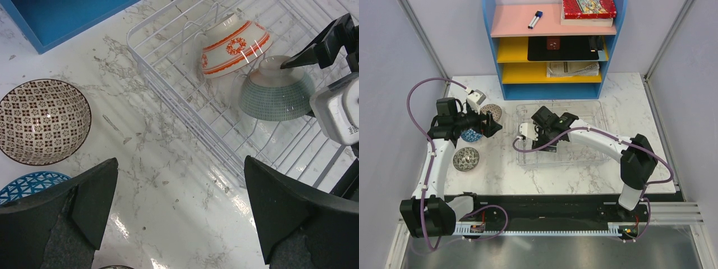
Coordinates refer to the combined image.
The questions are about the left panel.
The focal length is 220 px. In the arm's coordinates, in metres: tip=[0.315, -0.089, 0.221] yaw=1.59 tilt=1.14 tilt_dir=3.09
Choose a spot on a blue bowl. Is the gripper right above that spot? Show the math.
Blue bowl: pixel (28, 185)
Going straight down, the gripper lands at: (162, 181)
Gap right in the picture: about -0.170 m
Gap up in the picture: about -0.009 m
Picture right, in the arm's axes = (cos(yaw), sin(yaw)) = (cos(1.59), sin(1.59)) = (-0.019, 1.000)
Picture up, in the arm's axes = (-sin(yaw), cos(yaw)) = (-1.000, -0.019)
Move = gap right * picture right + gap up * picture up = -0.170 * (-0.019, 1.000) + (-0.009) * (-1.000, -0.019) = (0.012, -0.170) m
Target = tip + move = (0.315, -0.089) + (0.012, -0.170) = (0.327, -0.259) m
Distance to move = sqrt(0.012^2 + (-0.170)^2) = 0.170 m
Lined up (within 0.02 m)? 0.170 >= 0.02, so no
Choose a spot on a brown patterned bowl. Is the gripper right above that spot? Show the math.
Brown patterned bowl: pixel (42, 121)
Going straight down, the gripper lands at: (162, 181)
Gap right in the picture: about -0.181 m
Gap up in the picture: about 0.085 m
Picture right, in the arm's axes = (cos(yaw), sin(yaw)) = (cos(1.59), sin(1.59)) = (-0.019, 1.000)
Picture up, in the arm's axes = (-sin(yaw), cos(yaw)) = (-1.000, -0.019)
Move = gap right * picture right + gap up * picture up = -0.181 * (-0.019, 1.000) + 0.085 * (-1.000, -0.019) = (-0.082, -0.183) m
Target = tip + move = (0.315, -0.089) + (-0.082, -0.183) = (0.233, -0.272) m
Distance to move = sqrt((-0.082)^2 + (-0.183)^2) = 0.201 m
Lined up (within 0.02 m)? 0.201 >= 0.02, so no
